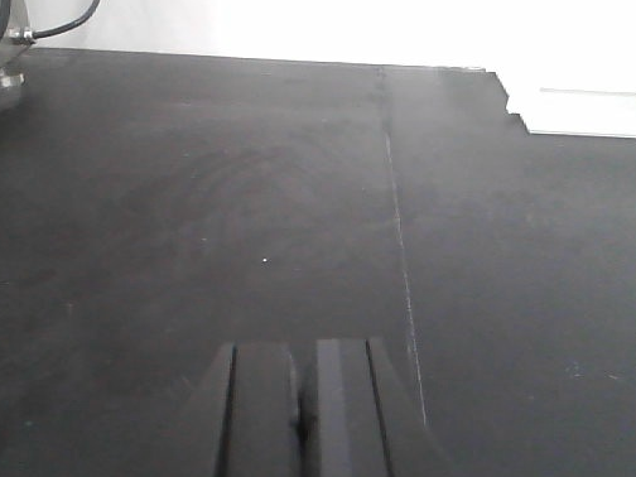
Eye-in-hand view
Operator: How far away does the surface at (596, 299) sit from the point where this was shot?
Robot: Looks like 393 millimeters.
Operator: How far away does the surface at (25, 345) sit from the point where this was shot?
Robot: Looks like 335 millimeters.
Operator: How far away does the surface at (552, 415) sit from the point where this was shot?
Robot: Looks like 313 millimeters.
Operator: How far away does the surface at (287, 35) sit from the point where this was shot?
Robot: Looks like 776 millimeters.
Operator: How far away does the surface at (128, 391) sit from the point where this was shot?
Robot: Looks like 312 millimeters.
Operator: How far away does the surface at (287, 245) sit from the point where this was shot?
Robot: Looks like 428 millimeters.
